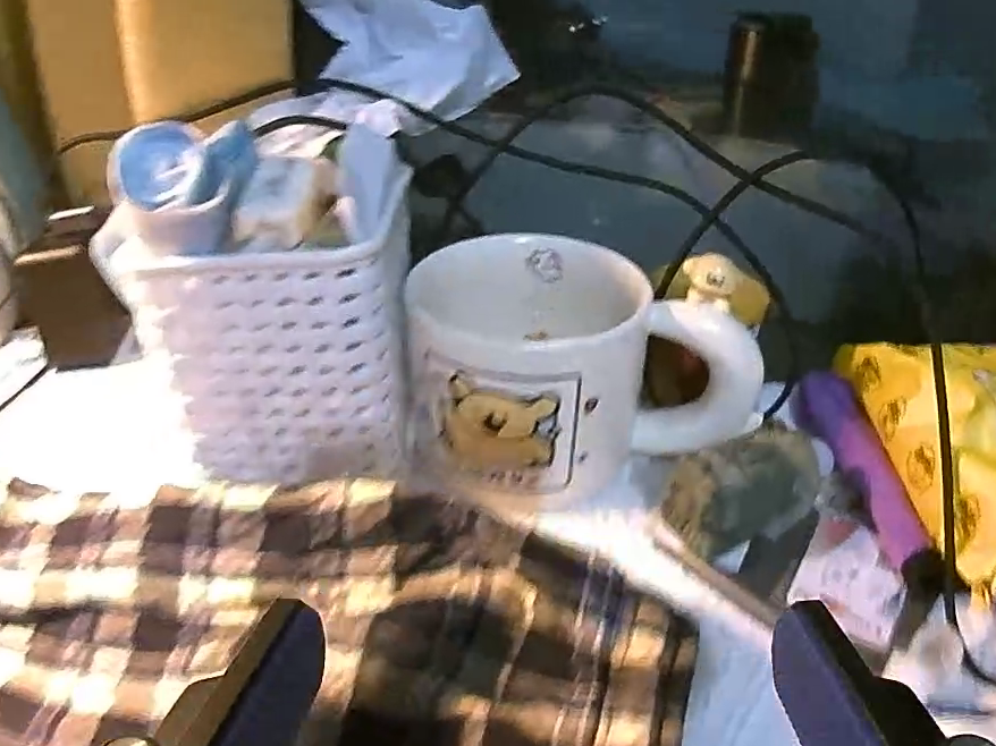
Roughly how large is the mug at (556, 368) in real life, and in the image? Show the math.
Actual size ≈ 13.7 cm
Edges: (412, 379), (760, 353)
Apparent size = √((760 - 412)² + (379 - 353)²) = 349 px
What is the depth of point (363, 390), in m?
0.241
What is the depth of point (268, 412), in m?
0.240
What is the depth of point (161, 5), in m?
0.205
